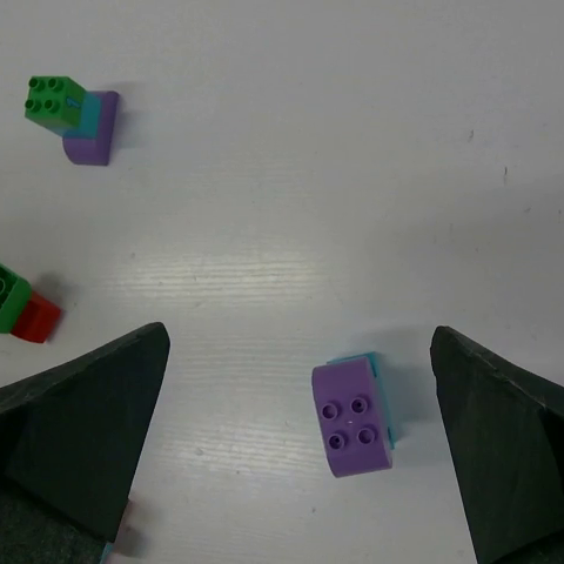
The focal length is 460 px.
Which way, left or right, should the view swing so the shot moves off the purple brick near [344, 387] and onto the green brick near [0, 296]? Left
To separate the purple brick near [344, 387] from the green brick near [0, 296] by inserting the gripper between them, on which side of the purple brick near [344, 387] does it enter in the image, left or right? Left
If only the right half of the picture were kept, would the red lego near [37, 322] be cropped out? Yes
